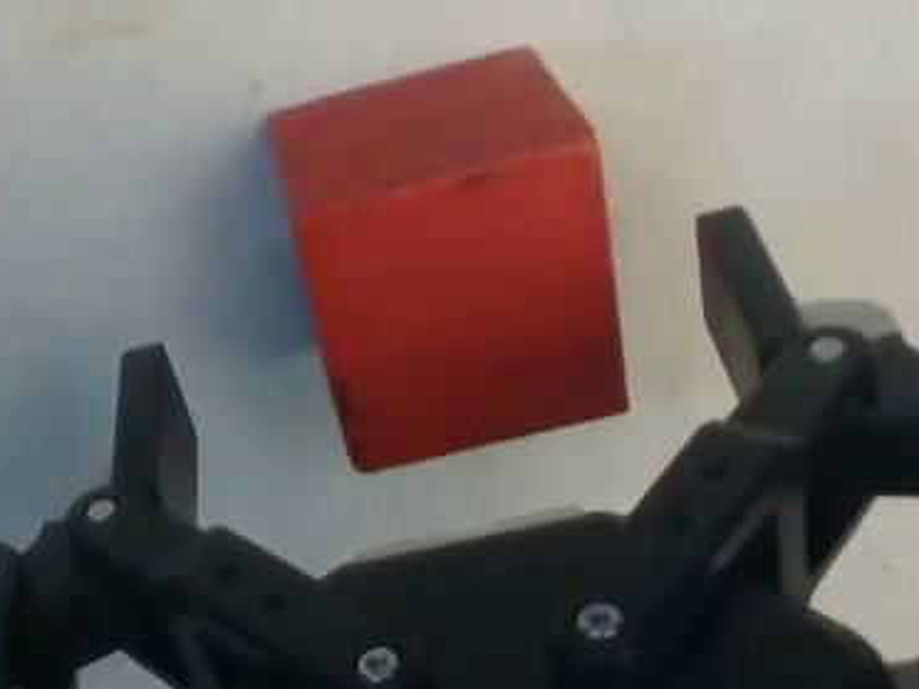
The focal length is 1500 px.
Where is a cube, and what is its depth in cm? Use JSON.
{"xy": [442, 187], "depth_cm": 22.9}
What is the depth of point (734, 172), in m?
0.285
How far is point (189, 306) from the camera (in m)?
0.293
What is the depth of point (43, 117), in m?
0.271
